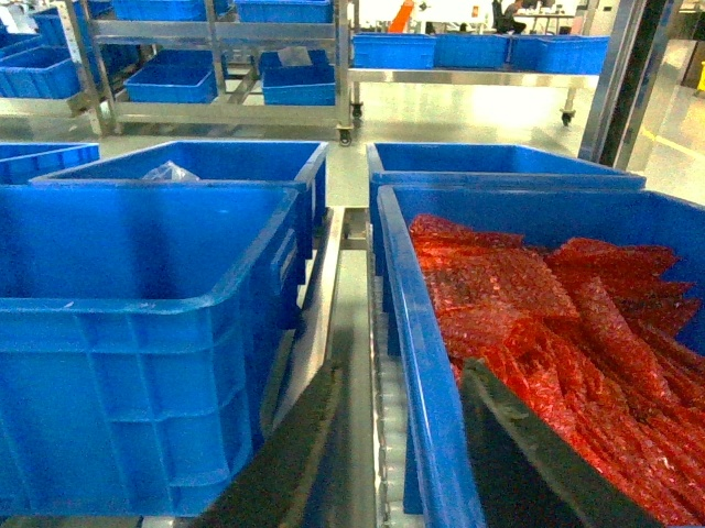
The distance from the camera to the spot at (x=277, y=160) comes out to 98 cm.
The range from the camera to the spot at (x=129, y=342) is 25 cm.
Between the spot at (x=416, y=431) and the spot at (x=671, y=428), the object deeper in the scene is the spot at (x=671, y=428).
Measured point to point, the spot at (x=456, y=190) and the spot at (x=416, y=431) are 42 cm apart.
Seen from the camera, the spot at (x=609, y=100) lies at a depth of 76 cm.
